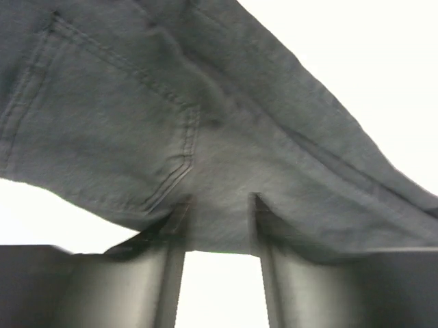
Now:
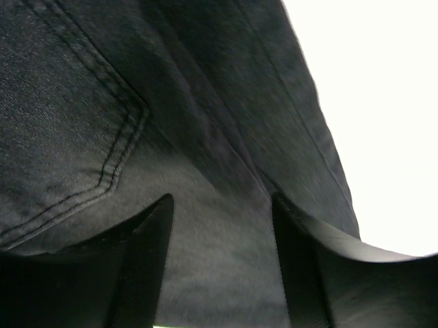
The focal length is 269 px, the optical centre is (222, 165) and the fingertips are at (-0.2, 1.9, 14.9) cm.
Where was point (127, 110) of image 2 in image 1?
[188, 109]
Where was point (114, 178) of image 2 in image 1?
[191, 156]
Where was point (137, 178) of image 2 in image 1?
[204, 152]
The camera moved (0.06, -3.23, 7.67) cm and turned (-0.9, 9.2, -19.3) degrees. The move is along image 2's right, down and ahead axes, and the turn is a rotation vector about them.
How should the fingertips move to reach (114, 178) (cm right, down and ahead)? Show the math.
In image 1: (191, 156)
Lens distortion: small
With the camera's turn undone = (191, 156) rotated by (0.9, -9.2, 19.3) degrees = (152, 134)
Parallax in y = 134 − 178 = -44 px
Pixels from centre = 134 − 165 = -31 px
Depth = (focal length × move down − pixels from centre × move ahead) / parallax = (269 × (-3.23) − (-31) × 7.67) / (-44) = (-868.87 − (-237.77)) / (-44) = -631.1 / (-44) = 14.3 cm
Right of the camera = (x − centre x) × depth / focal length = (114 − 222) × 14.3 / 269 = -5.7 cm
Down from the camera = (y − centre y) × depth / focal length = (178 − 165) × 14.3 / 269 = 0.7 cm
Offset = (right, down, depth) − fingertips = (-5.7, 0.7, 14.3) − (-0.2, 1.9, 14.9) = (-5.5, -1.2, -0.6) cm
Would the fingertips close on that exact spot? no
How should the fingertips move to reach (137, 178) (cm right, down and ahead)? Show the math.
In image 1: (204, 152)
Lens distortion: small
With the camera's turn undone = (204, 152) rotated by (0.9, -9.2, 19.3) degrees = (167, 135)
Parallax in y = 135 − 178 = -43 px
Pixels from centre = 135 − 165 = -30 px
Depth = (focal length × move down − pixels from centre × move ahead) / parallax = (269 × (-3.23) − (-30) × 7.67) / (-43) = (-868.87 − (-230.1)) / (-43) = -638.77 / (-43) = 14.9 cm
Right of the camera = (x − centre x) × depth / focal length = (137 − 222) × 14.9 / 269 = -4.7 cm
Down from the camera = (y − centre y) × depth / focal length = (178 − 165) × 14.9 / 269 = 0.7 cm
Offset = (right, down, depth) − fingertips = (-4.7, 0.7, 14.9) − (-0.2, 1.9, 14.9) = (-4.5, -1.2, 0.0) cm
Would the fingertips close on that exact spot? maybe
